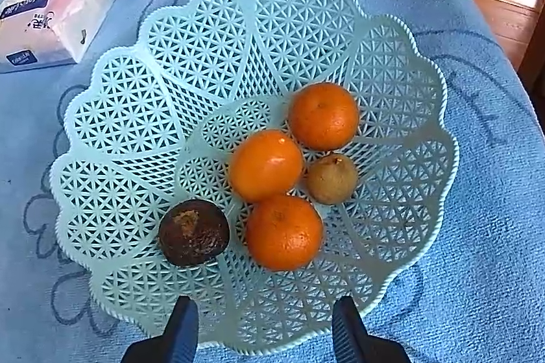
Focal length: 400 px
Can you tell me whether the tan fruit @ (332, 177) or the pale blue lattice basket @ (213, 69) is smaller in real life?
the tan fruit
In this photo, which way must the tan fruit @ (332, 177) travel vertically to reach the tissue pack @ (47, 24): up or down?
up
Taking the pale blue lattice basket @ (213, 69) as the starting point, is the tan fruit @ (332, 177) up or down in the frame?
down
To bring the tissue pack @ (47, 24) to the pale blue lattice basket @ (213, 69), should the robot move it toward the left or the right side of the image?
right
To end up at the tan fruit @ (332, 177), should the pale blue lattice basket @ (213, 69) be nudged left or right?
right
